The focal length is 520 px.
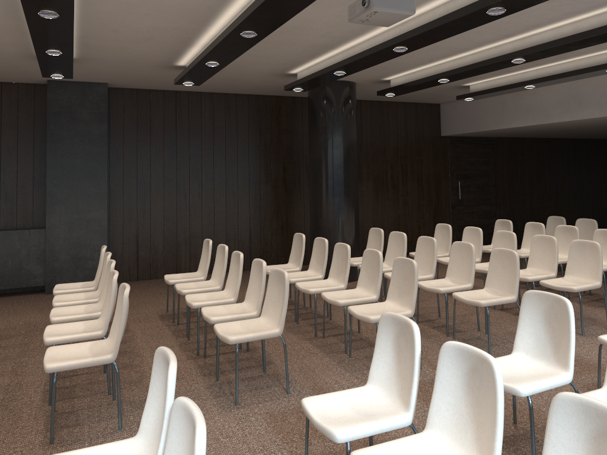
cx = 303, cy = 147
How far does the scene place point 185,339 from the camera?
17.6 ft

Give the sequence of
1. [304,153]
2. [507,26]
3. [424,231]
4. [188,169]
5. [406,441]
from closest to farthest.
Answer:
[406,441] → [507,26] → [188,169] → [304,153] → [424,231]

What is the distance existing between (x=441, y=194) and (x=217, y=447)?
28.2 ft

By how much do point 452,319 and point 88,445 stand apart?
159 inches

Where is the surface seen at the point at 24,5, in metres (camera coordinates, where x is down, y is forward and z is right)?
(-1.02, 3.72, -2.00)

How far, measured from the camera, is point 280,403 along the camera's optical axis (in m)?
3.80

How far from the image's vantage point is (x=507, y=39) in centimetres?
586

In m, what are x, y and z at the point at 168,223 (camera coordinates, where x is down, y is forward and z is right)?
(1.27, 8.69, -2.27)

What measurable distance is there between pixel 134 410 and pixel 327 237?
4.64 metres

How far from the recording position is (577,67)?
6.97m

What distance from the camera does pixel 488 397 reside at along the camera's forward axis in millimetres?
2167

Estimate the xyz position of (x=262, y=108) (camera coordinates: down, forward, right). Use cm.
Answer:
(-72, 949, -75)

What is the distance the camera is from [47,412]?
3.72m

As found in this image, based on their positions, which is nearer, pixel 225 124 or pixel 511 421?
pixel 511 421

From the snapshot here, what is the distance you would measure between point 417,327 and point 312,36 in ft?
11.9

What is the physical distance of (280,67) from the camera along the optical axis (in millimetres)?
7116

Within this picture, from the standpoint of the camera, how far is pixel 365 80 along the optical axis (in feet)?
27.1

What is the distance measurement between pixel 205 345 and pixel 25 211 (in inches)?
180

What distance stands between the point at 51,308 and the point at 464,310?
5248 mm

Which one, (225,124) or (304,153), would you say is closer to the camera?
(225,124)

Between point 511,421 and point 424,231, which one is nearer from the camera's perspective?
point 511,421

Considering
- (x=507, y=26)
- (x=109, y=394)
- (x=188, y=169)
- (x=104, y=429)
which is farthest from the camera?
(x=188, y=169)

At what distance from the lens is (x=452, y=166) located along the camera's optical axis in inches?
440
